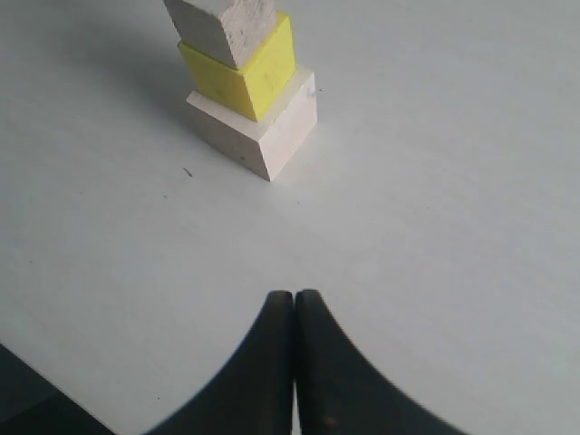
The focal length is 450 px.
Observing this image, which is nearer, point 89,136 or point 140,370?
point 140,370

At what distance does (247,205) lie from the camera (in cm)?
42.2

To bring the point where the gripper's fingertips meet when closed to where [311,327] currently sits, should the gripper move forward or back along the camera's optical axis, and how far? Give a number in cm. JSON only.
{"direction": "back", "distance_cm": 2.5}

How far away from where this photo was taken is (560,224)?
38.7cm

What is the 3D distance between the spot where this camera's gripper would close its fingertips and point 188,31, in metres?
0.240

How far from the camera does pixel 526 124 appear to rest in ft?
1.396

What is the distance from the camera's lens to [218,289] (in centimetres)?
39.4

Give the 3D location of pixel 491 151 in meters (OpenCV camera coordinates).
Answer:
(0.189, -0.045, 0.418)

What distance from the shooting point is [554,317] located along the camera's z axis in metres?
0.359

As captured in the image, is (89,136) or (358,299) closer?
(358,299)

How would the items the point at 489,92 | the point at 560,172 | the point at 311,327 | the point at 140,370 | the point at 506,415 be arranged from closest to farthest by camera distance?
the point at 311,327 → the point at 506,415 → the point at 140,370 → the point at 560,172 → the point at 489,92

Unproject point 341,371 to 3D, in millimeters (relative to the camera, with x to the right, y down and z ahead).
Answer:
(9, 30, 78)

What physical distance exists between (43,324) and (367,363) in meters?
0.399

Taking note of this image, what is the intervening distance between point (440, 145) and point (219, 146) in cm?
21.1

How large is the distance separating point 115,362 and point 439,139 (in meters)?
0.353

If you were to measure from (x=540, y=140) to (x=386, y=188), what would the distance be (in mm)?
150

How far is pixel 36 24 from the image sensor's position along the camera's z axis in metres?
0.538

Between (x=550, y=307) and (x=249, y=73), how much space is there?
29.9 cm

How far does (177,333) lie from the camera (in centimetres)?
38.3

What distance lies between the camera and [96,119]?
1.565 feet

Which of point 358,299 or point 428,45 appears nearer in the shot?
point 358,299

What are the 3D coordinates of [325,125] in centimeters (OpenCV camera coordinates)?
(3.7, -7.5, 44.6)

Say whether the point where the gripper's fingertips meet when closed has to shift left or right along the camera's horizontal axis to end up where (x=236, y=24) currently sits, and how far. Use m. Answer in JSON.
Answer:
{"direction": "left", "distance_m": 0.034}

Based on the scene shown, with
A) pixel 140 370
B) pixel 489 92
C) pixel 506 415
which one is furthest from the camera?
pixel 489 92

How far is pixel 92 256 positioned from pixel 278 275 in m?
0.175

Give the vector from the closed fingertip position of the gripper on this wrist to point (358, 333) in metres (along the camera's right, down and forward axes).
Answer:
(0.056, 0.076, 0.248)

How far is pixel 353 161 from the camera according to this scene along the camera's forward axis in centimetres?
42.8
